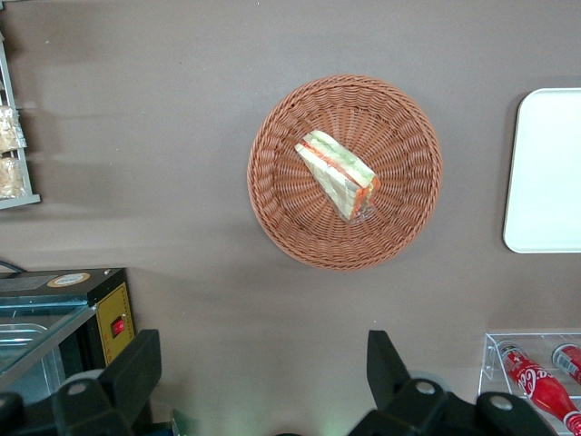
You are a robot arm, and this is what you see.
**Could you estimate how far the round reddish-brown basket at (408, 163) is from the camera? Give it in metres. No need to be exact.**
0.56 m

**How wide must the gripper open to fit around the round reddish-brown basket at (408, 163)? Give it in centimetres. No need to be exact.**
29 cm

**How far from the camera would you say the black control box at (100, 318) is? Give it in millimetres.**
534 mm

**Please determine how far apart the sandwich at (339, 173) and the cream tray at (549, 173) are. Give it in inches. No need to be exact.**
14 in

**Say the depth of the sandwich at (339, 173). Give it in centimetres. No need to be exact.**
48 cm

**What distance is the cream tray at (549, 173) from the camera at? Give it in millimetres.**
570 mm

